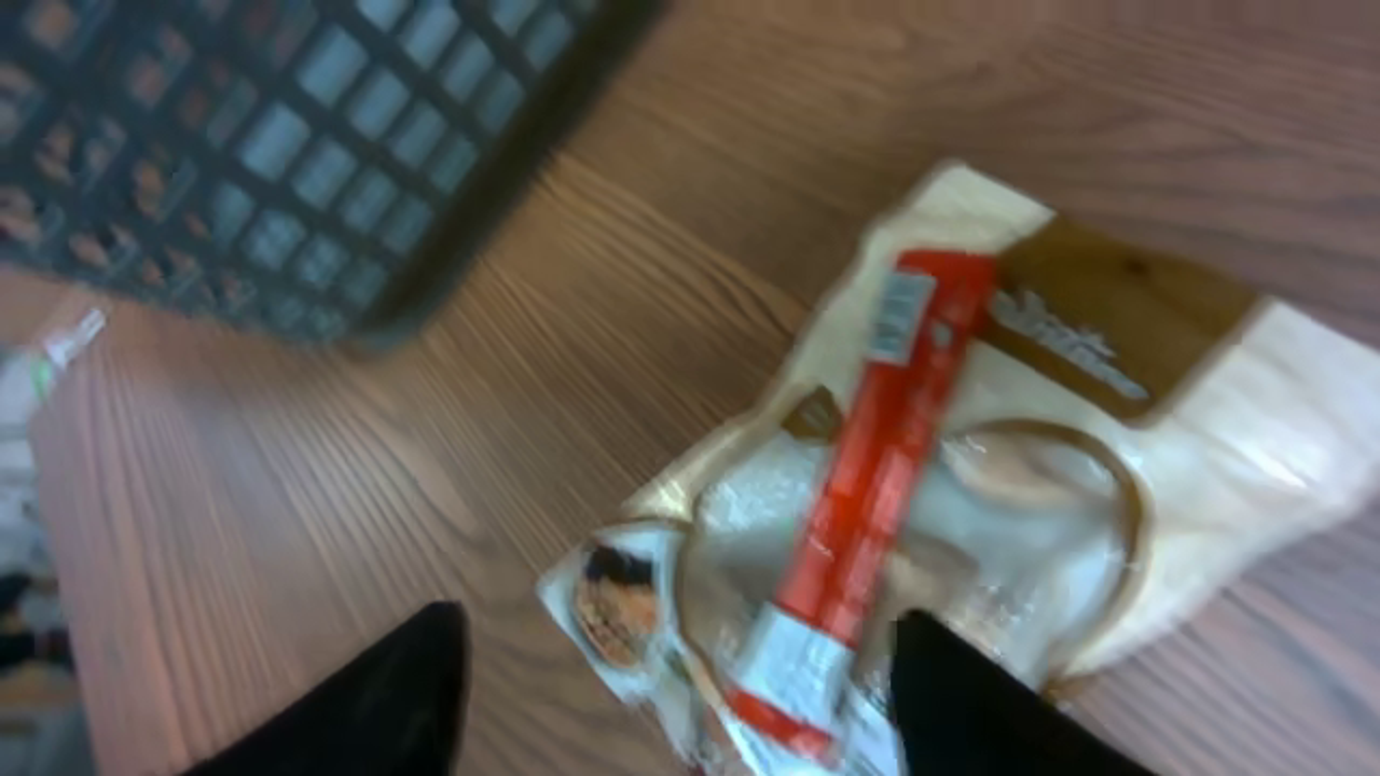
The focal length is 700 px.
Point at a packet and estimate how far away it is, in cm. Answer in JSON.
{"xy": [1161, 430], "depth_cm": 18.6}
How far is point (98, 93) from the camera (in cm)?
22.3
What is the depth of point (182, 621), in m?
0.394
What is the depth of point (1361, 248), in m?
0.200
